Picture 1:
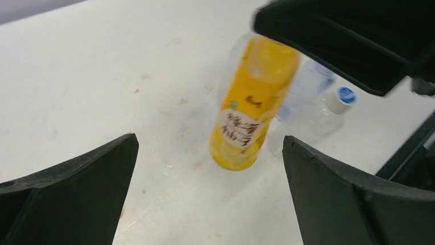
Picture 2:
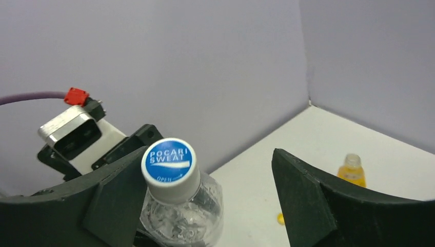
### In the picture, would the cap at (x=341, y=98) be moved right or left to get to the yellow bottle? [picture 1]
Left.

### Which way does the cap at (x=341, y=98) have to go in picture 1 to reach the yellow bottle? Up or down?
Up.

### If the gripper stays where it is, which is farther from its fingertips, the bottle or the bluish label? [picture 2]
The bottle.

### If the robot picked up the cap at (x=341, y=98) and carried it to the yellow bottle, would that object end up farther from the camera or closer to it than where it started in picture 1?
Closer.

